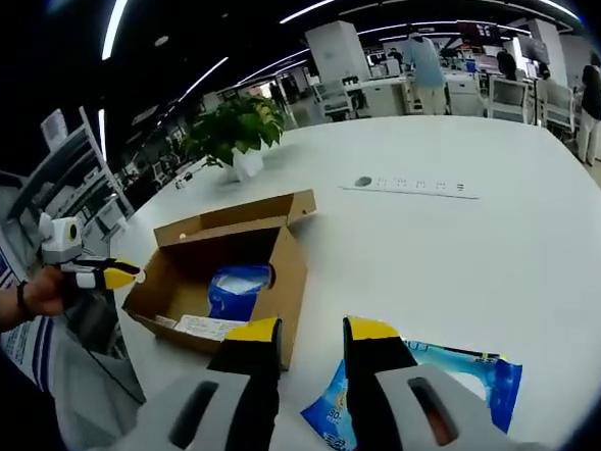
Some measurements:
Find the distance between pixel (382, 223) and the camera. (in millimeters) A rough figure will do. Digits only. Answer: 334
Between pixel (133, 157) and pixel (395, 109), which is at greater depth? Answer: pixel (133, 157)
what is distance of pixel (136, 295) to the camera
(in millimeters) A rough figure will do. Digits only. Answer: 289
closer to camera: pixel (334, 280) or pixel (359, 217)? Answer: pixel (334, 280)
